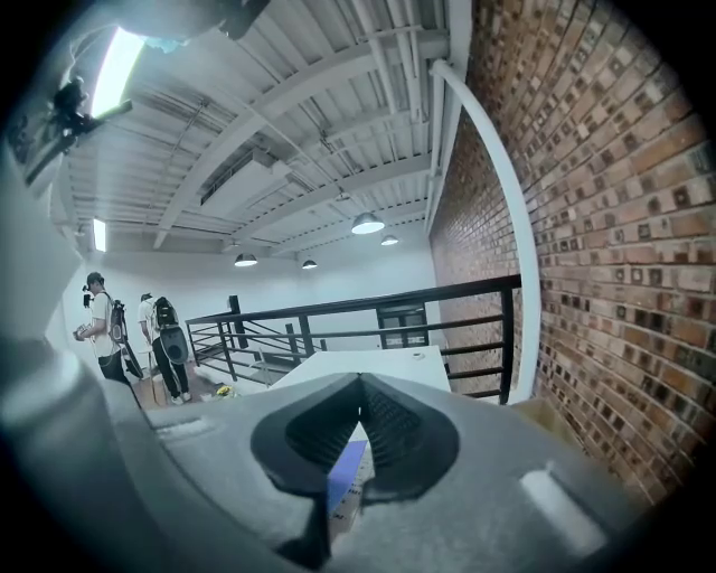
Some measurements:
Input: What's the distance to point 241,385 from the camera position? A rough figure will do.
Output: approx. 1.7 meters
Input: Estimate the distance that separates point 387,216 and point 405,157. A rough figure will do.
Output: approx. 2.1 meters
Input: How far from the camera would you say point 429,372 is? A rough figure will do.
Output: approx. 0.5 meters
Input: what is distance of point 387,216 to the camera
A rough figure will do.
Output: approx. 4.5 meters
Input: what is distance of point 425,270 to the camera
A rough figure will do.
Output: approx. 5.6 meters
Input: Of point 370,246 and point 405,157, which one is farther from the camera?
Output: point 370,246
Input: How far is point 367,315 from me, looking through this camera? A rough figure will do.
Output: approx. 6.3 meters
